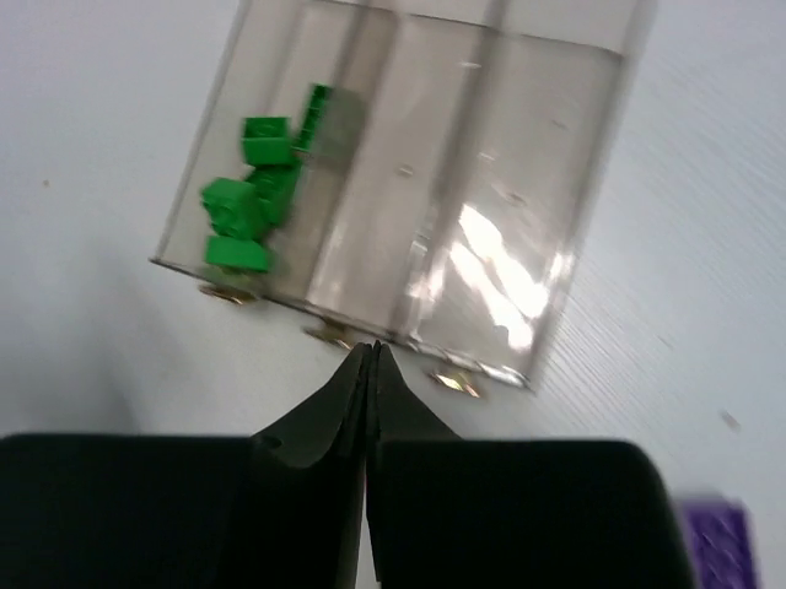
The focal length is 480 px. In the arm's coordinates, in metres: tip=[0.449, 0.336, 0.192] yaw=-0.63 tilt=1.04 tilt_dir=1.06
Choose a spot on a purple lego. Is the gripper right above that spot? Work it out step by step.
Purple lego: pixel (719, 540)
Going straight down, the gripper lands at: (436, 363)
Gap right in the image ≈ 0.154 m
Gap up in the image ≈ -0.093 m
Image right, in the arm's axes = (cos(yaw), sin(yaw)) = (cos(-0.63), sin(-0.63)) = (0.808, -0.589)
Image up, in the arm's axes = (-sin(yaw), cos(yaw)) = (0.589, 0.808)
Move = gap right × image right + gap up × image up = 0.154 × (0.808, -0.589) + (-0.093) × (0.589, 0.808) = (0.070, -0.166) m
New position = tip + move = (0.449, 0.336) + (0.070, -0.166) = (0.519, 0.170) m
Distance to move = √(0.070² + (-0.166)²) = 0.180 m
Lined up (within 0.02 m)? 0.180 ≥ 0.02, so no
